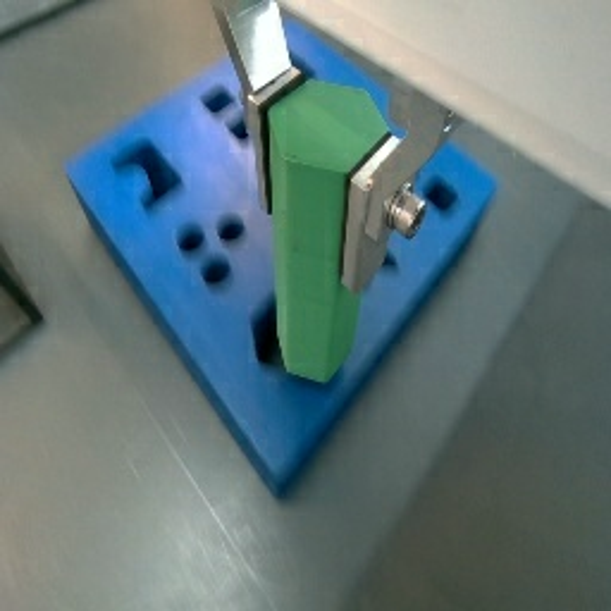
### Is pixel (574, 385) nearer the camera than pixel (89, 94) is?
yes

### nearer the camera? pixel (464, 497) or pixel (15, 206)
Reply in plain English.
Out of pixel (464, 497) and pixel (15, 206), closest to the camera is pixel (464, 497).

### Can you measure pixel (566, 430) to pixel (89, 94) in centimeters? Reply in plain English.
The 3D distance between pixel (566, 430) and pixel (89, 94) comes to 47.9 cm.

### am i right that pixel (118, 557) is further from camera than pixel (566, 430)
no

